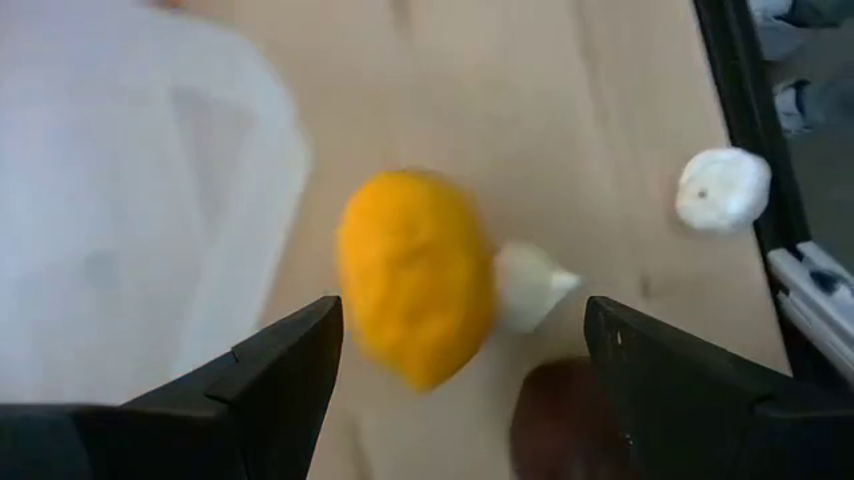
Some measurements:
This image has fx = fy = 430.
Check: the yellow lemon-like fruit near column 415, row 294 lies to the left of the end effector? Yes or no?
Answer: Yes.
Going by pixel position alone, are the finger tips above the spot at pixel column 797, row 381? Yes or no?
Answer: Yes.
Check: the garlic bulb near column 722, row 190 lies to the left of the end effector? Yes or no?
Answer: No.
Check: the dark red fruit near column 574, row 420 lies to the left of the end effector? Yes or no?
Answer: No.
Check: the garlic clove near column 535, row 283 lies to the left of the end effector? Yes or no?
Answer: No.
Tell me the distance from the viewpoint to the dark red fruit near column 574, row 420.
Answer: 145 mm.
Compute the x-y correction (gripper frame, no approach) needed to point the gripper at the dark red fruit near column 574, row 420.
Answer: 38 mm right, 50 mm down.
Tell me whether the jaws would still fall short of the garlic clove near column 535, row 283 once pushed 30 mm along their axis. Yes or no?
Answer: Yes.
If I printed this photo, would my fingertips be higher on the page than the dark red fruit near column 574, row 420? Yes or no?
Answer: Yes.
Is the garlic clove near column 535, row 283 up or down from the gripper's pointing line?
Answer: Down.
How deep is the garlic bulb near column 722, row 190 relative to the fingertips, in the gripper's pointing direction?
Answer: 60 mm.
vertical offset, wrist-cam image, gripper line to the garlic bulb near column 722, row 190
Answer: 20 mm up.
